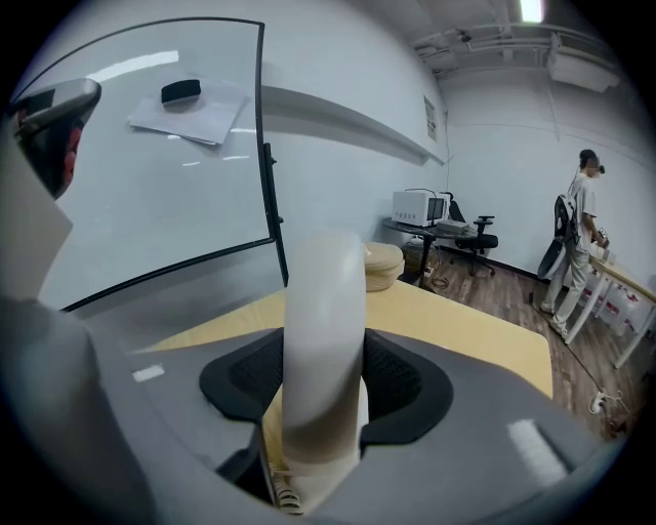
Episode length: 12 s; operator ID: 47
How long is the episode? The episode is 12 seconds long.
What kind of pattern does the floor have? The floor has a brown wood-grain plank pattern.
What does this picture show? A wide-angle view from a gripper shows a room with a whiteboard, a light wooden table, a microwave on a dark table, and a person standing at another table on the right.
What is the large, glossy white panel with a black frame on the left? It is a whiteboard.
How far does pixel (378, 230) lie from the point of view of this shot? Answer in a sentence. The depth of pixel (378, 230) is 53.0 inches.
